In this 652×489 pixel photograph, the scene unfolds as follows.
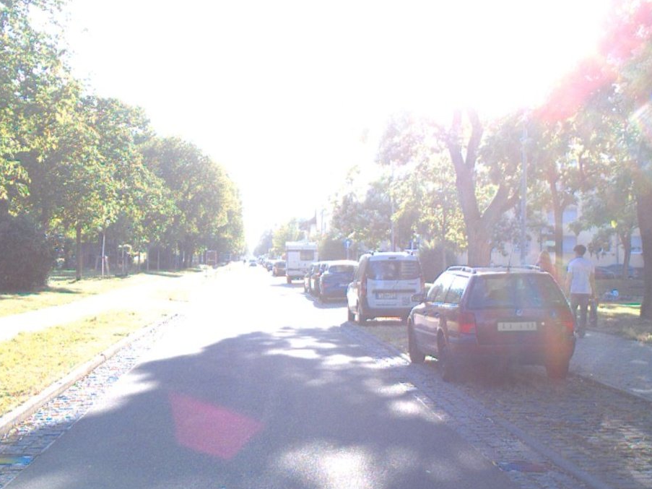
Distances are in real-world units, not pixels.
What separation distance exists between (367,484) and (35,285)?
36.0 metres

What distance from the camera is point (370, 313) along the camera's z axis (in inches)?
1136

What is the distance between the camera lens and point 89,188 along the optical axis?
44344 millimetres

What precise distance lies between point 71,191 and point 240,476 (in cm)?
3711

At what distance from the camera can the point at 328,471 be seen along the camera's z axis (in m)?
8.84

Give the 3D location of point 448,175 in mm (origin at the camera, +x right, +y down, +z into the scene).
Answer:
(5658, -3036, 54412)

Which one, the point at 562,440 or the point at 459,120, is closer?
the point at 562,440

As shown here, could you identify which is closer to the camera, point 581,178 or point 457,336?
point 457,336

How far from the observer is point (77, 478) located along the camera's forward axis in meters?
8.42

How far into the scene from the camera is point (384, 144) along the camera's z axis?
45794mm

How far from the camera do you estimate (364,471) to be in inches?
353

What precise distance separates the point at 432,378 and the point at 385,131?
28337 millimetres

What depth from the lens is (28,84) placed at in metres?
25.4

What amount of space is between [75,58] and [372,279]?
914 cm

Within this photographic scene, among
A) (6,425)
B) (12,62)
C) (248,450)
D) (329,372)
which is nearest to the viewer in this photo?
(248,450)

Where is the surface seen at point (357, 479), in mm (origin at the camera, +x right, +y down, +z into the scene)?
(227, 1625, 8445)

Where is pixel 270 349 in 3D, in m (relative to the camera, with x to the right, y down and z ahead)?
(-0.98, 1.76, 20.46)

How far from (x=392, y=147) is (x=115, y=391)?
102 ft

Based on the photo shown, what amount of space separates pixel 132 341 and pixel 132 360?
337cm

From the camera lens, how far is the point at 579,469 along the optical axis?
9318 mm

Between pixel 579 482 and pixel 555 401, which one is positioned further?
pixel 555 401

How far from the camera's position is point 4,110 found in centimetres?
2358

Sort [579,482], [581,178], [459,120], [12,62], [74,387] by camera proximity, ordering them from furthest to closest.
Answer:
[459,120] → [581,178] → [12,62] → [74,387] → [579,482]
